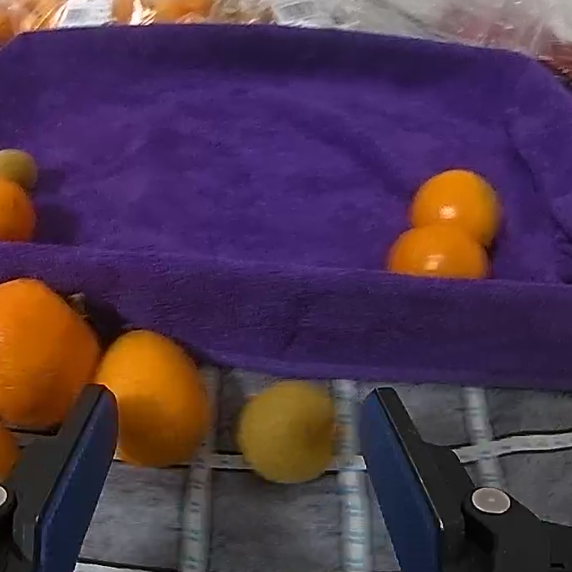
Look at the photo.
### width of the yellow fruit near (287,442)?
2.6 centimeters

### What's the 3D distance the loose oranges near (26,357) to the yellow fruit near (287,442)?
7.0 centimeters

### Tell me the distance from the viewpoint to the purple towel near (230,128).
26.1 centimeters

